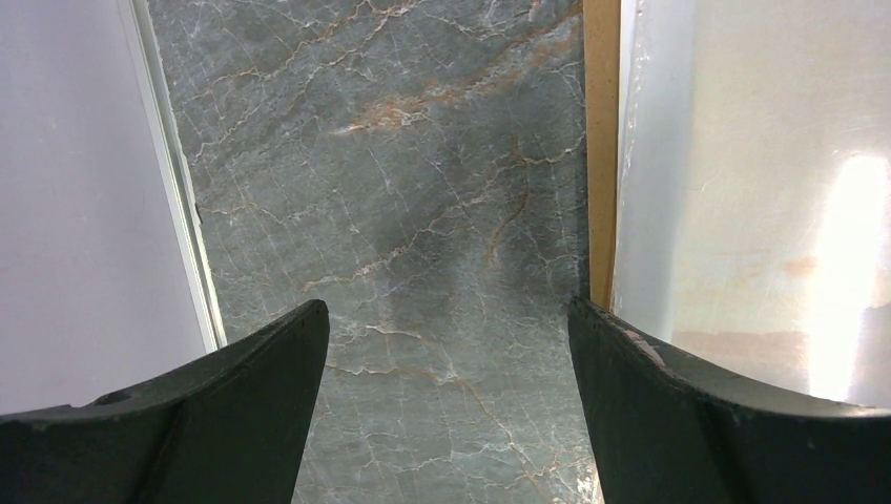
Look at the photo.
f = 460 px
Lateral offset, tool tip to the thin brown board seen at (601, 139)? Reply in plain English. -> Should be 4.5 centimetres right.
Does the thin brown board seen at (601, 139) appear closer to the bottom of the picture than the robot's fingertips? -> No.
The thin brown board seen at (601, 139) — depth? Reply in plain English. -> That's 13.0 centimetres.
